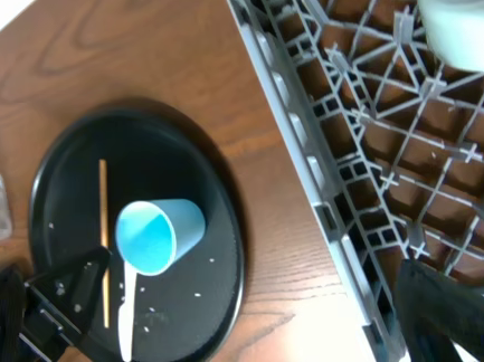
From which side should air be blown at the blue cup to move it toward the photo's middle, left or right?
left

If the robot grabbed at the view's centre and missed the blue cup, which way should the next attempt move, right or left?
left

